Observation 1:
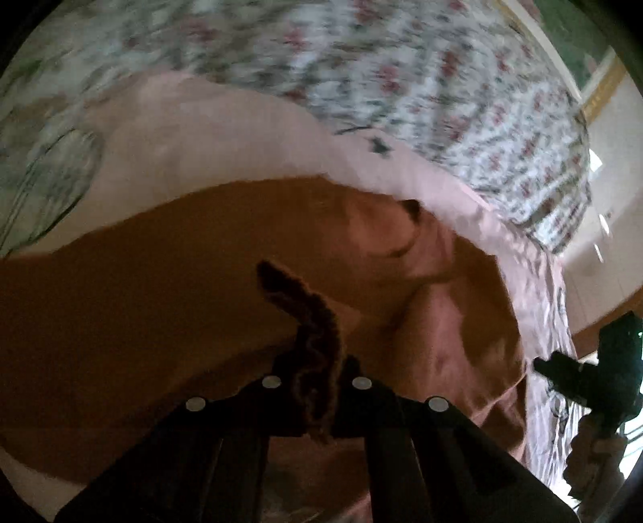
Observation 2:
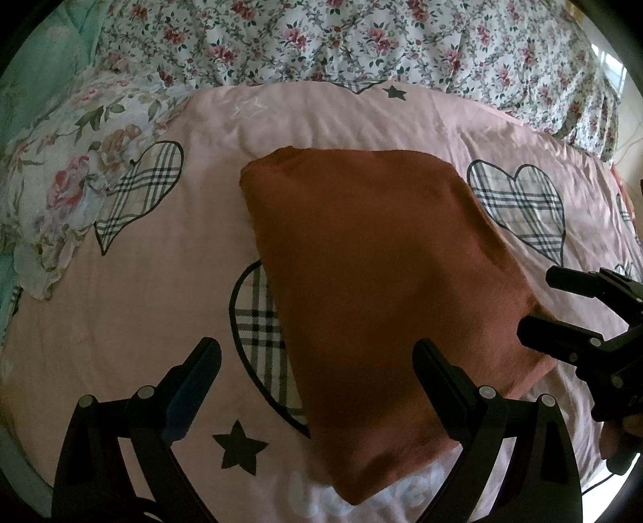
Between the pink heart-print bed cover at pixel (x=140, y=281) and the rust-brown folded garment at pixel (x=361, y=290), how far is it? Measured point to point, the rust-brown folded garment at pixel (x=361, y=290) and the pink heart-print bed cover at pixel (x=140, y=281) are 21.9 centimeters apart.
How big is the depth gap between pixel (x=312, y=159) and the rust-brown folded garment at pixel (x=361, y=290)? Taking the rust-brown folded garment at pixel (x=361, y=290) as the reference, pixel (x=312, y=159) is farther away by 6.7 centimeters.
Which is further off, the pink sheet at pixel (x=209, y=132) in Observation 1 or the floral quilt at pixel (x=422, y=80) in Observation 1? Of the pink sheet at pixel (x=209, y=132) in Observation 1 and the floral quilt at pixel (x=422, y=80) in Observation 1, the one sitting further away is the floral quilt.
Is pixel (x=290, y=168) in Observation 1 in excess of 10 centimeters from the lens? yes
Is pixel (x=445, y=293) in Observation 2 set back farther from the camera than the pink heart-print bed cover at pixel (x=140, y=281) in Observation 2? no
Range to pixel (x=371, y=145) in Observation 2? Measured from the camera, pixel (x=371, y=145) in Observation 2 is 28.3 centimeters away.
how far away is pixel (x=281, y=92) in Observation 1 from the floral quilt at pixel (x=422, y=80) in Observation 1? In the real scene, the floral quilt at pixel (x=422, y=80) in Observation 1 and pixel (x=281, y=92) in Observation 1 are separated by 20.6 centimeters, point to point.
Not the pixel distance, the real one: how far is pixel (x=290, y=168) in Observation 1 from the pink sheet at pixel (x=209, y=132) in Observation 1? The actual distance between pixel (x=290, y=168) in Observation 1 and the pink sheet at pixel (x=209, y=132) in Observation 1 is close to 9.8 centimeters.
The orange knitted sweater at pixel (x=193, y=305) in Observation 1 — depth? Seen from the camera, the orange knitted sweater at pixel (x=193, y=305) in Observation 1 lies at a depth of 15.0 centimeters.
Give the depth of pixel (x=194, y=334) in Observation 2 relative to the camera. The photo places pixel (x=194, y=334) in Observation 2 at a depth of 19.0 centimeters.
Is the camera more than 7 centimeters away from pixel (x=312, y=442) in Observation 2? yes
